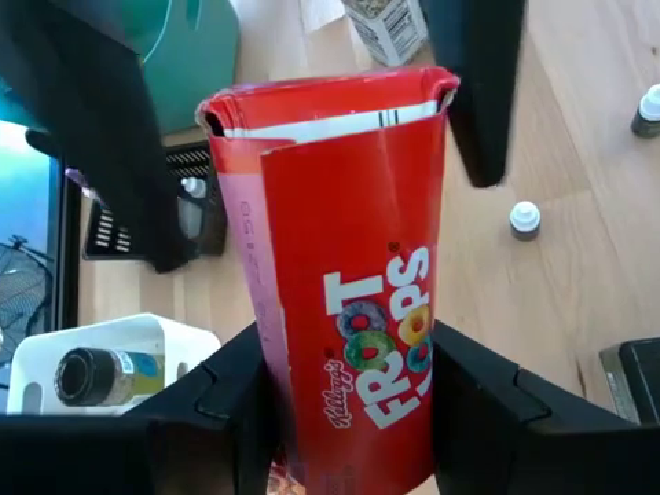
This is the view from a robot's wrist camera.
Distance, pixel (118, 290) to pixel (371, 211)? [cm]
Straight line: 48.5 centimetres.
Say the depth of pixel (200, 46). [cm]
I'd estimate 41.9 centimetres.
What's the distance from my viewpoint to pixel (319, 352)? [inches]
It's about 2.7 inches away.
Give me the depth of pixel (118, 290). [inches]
Looks like 19.0 inches.
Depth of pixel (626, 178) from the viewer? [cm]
That's 31.3 centimetres.
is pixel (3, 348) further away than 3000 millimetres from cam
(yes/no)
no
